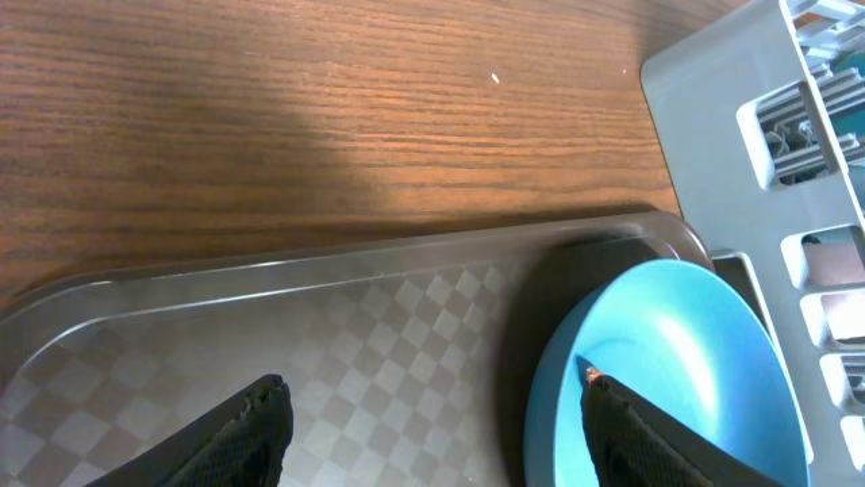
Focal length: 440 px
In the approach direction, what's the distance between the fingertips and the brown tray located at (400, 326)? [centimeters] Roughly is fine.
10 centimeters
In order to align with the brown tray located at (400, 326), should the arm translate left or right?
Left
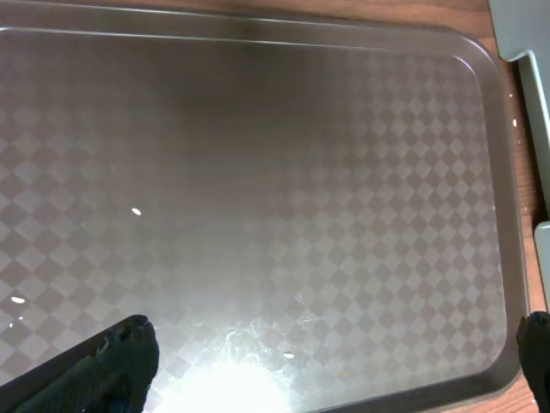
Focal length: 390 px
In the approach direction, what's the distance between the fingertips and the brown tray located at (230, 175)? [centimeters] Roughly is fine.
18 centimeters
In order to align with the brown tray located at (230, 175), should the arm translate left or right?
Left
